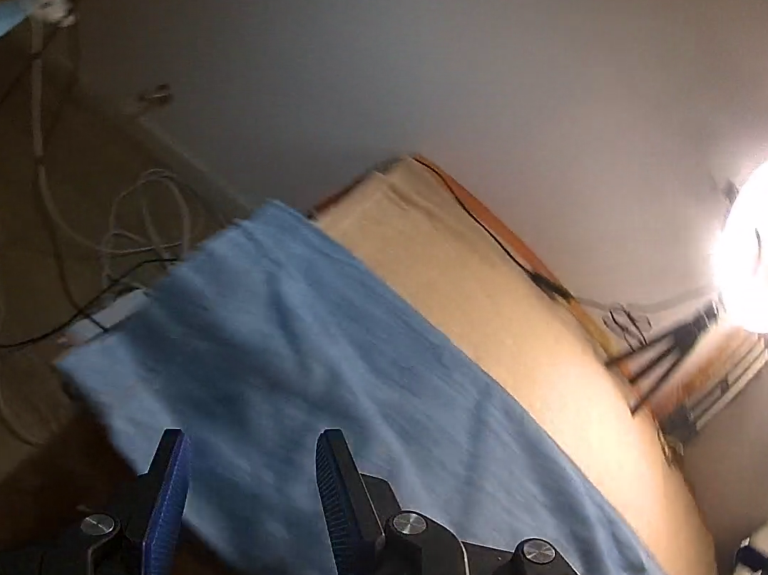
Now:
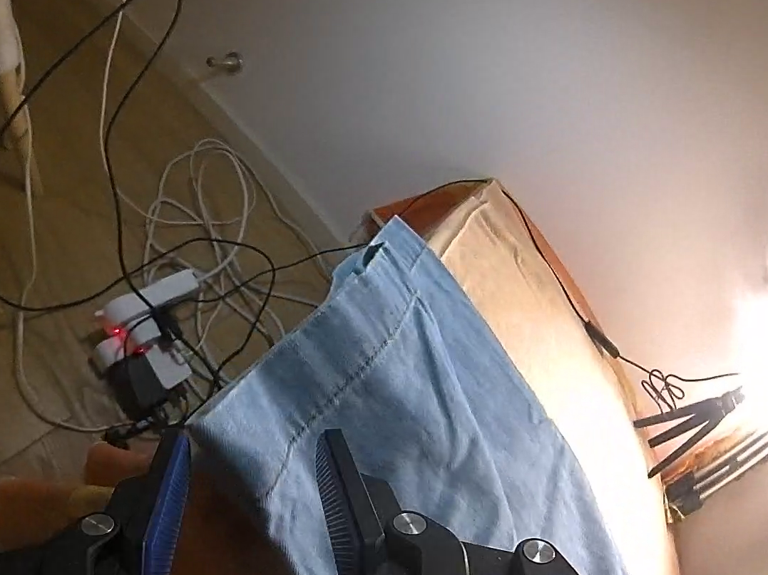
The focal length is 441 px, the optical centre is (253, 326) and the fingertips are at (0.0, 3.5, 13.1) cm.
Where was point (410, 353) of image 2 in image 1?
[256, 304]
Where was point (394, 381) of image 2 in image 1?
[241, 331]
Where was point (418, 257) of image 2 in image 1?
[295, 230]
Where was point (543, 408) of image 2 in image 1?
[462, 352]
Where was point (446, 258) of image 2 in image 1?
[337, 229]
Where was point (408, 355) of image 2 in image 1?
[254, 306]
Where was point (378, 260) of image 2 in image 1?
[229, 235]
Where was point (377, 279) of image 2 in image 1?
[224, 250]
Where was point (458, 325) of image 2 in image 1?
[342, 284]
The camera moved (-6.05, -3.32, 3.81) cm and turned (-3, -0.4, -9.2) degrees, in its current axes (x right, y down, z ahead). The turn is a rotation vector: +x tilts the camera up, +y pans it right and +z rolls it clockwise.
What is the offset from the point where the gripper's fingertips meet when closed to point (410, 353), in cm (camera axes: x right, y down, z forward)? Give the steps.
Same point in image 1: (256, 304)
Lens distortion: small
With the camera's turn undone = (256, 304) rotated by (3, 0.4, 9.2) degrees = (264, 282)
Parallax in x = 264 - 410 = -146 px
Pixels from centre = 264 - 253 = 11 px
Depth = (focal length · move right - pixels from centre · move ahead) / parallax = (441 · (-6.05) - 11 · 3.81) / (-146) = (-2668.05 - 41.91) / (-146) = -2709.96 / (-146) = 18.6 cm
Right of the camera ≈ 6.9 cm
Down from the camera ≈ 1.2 cm
Offset = (right, down, depth) - fingertips = (6.9, 1.2, 18.6) - (0.0, 3.5, 13.1) = (6.9, -2.3, 5.5) cm
If I closed now, would that point be between the fingertips? no
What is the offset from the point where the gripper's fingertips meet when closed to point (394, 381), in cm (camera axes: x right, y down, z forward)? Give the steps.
Same point in image 1: (241, 331)
Lens distortion: small
With the camera's turn undone = (241, 331) rotated by (3, 0.4, 9.2) degrees = (245, 306)
Parallax in x = 245 - 394 = -149 px
Pixels from centre = 245 - 253 = -8 px
Depth = (focal length · move right - pixels from centre · move ahead) / parallax = (441 · (-6.05) - (-8) · 3.81) / (-149) = (-2668.05 - (-30.48)) / (-149) = -2637.57 / (-149) = 17.7 cm
Right of the camera ≈ 5.9 cm
Down from the camera ≈ 2.3 cm
Offset = (right, down, depth) - fingertips = (5.9, 2.3, 17.7) - (0.0, 3.5, 13.1) = (5.9, -1.2, 4.6) cm
If I closed now, would that point be between the fingertips? no
